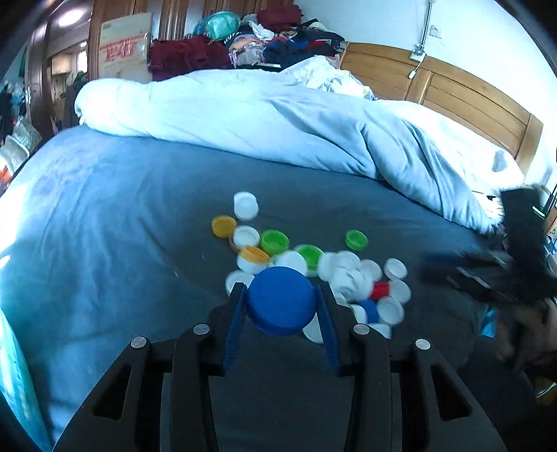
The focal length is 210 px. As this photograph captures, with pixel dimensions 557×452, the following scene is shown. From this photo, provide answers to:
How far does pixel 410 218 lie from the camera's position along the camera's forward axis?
0.362 metres

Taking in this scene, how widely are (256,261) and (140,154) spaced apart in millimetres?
424

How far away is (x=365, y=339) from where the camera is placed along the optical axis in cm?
6.4

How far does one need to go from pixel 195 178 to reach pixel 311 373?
0.347 meters

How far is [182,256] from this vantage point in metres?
0.232

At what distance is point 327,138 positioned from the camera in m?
0.419

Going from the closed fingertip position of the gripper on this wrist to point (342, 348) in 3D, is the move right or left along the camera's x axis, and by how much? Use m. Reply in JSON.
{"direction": "right", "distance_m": 0.022}

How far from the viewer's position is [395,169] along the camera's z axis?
0.377 metres

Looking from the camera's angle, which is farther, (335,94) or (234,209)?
(335,94)

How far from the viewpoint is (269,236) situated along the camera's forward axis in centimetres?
25.1

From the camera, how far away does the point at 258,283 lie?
0.112 m

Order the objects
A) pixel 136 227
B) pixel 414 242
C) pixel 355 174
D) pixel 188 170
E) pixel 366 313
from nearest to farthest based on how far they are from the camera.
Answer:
pixel 366 313 → pixel 136 227 → pixel 414 242 → pixel 188 170 → pixel 355 174

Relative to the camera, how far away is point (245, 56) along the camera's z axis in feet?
3.821

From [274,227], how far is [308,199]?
0.322 feet

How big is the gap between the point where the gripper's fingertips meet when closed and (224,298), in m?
0.095

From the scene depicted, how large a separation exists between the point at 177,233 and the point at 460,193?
53.1 cm

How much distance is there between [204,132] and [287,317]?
19.00 inches

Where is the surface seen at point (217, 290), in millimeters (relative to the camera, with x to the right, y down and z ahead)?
(-63, 57, 208)

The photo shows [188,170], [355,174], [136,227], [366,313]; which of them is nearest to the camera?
[366,313]

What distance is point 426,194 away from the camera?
359mm

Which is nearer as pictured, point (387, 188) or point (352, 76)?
point (387, 188)

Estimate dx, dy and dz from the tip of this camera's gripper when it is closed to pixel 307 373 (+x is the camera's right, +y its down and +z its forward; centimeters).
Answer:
(2.6, 8.8, 2.9)

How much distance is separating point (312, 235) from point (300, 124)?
294 mm

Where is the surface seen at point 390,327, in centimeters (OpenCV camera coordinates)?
(12.1, 10.1, 19.4)

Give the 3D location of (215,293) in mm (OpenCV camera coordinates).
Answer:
(-64, 60, 205)

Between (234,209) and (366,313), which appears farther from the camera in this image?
(234,209)

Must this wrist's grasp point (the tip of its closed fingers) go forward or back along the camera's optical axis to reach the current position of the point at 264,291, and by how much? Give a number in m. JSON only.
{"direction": "back", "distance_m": 0.021}
